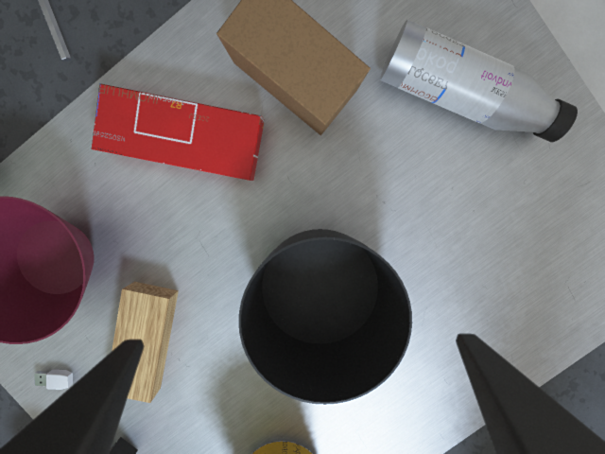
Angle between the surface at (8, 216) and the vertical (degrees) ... 23 deg
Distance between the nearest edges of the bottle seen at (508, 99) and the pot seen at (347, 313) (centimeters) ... 12.1 cm
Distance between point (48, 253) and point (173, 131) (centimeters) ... 15.4 cm
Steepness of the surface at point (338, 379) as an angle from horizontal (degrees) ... 87 deg
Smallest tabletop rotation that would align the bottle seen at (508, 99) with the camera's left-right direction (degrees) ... 22 deg
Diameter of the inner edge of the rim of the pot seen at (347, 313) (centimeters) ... 11.2 cm
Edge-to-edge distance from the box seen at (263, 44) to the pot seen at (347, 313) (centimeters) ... 7.4 cm
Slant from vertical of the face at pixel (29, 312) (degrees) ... 23 deg
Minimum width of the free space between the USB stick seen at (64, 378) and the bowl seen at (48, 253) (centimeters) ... 6.5 cm
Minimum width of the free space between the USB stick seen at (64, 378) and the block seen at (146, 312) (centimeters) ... 4.1 cm
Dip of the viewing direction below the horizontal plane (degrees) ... 83 deg
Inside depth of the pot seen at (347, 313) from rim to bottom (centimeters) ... 8.3 cm
